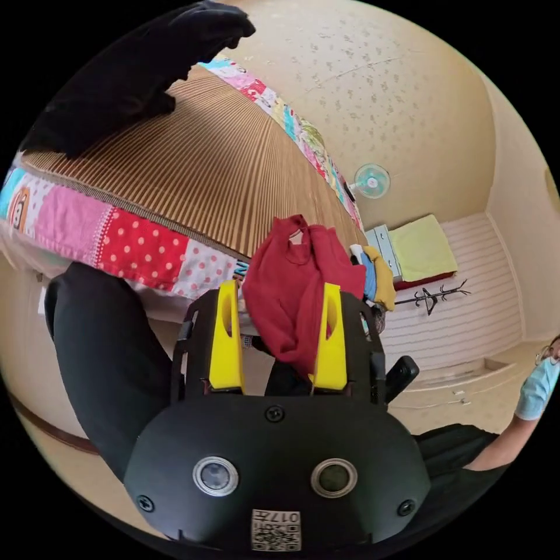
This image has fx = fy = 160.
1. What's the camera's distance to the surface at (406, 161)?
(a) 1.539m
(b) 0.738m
a
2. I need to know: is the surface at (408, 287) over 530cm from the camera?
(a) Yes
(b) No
b
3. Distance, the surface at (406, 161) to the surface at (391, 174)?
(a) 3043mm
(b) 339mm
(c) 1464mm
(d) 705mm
b
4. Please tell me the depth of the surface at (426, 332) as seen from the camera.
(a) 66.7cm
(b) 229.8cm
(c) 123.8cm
b
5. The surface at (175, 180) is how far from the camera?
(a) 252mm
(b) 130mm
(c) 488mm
a
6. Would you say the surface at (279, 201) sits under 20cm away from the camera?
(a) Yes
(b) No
b
